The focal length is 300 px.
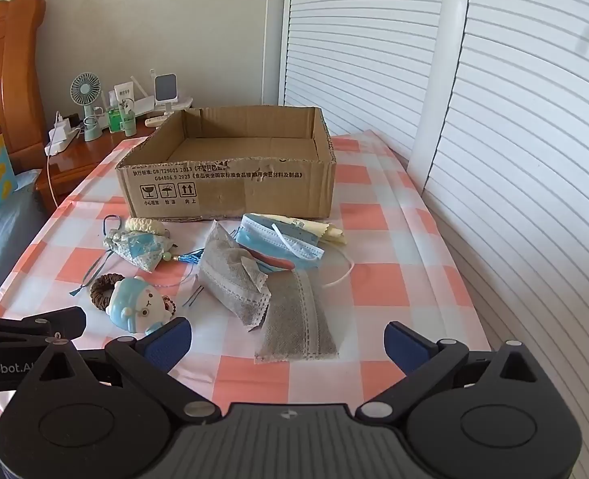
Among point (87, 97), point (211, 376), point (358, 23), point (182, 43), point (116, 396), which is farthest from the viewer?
point (182, 43)

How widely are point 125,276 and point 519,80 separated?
51.9 cm

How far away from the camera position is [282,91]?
1.044 metres

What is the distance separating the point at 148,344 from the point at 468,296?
306 millimetres

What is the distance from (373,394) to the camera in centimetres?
20.0

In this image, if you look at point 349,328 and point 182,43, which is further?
point 182,43

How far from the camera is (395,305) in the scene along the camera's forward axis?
0.267 metres

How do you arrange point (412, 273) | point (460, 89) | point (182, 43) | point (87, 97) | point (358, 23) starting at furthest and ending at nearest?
point (182, 43)
point (87, 97)
point (358, 23)
point (460, 89)
point (412, 273)

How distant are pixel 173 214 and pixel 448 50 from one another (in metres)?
0.453

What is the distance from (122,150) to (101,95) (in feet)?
1.511

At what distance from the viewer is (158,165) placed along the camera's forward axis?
301 millimetres

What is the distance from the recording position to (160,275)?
28.6 cm

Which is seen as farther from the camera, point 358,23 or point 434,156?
point 358,23

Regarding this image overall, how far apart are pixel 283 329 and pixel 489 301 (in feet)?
1.131

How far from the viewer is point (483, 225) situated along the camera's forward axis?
1.232ft

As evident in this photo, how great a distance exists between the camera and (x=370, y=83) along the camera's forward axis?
1.945ft

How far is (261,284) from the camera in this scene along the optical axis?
22.9 cm

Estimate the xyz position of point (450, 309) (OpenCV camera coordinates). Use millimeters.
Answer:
(155, 68, 264)

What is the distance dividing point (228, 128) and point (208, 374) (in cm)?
44.0

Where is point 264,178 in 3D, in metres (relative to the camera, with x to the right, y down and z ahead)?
(-0.033, -0.066, 0.319)

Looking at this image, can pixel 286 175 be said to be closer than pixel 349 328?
No

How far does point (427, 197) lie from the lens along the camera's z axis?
479 mm

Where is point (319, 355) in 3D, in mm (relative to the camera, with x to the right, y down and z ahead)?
(20, 92, 227)
